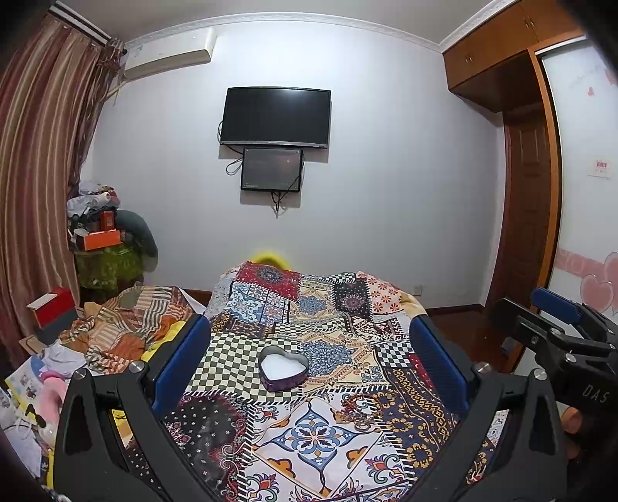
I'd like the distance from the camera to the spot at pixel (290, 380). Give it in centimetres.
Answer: The camera is 39.1 centimetres from the spot at pixel (290, 380).
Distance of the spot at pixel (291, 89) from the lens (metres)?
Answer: Roughly 1.373 metres.
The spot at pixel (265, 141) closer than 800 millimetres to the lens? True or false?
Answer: false
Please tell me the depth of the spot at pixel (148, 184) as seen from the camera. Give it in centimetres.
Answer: That's 147.9 centimetres.
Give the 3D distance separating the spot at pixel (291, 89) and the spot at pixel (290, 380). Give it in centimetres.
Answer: Somewhere around 167.0 centimetres.
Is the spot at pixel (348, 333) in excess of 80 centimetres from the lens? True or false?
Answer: false
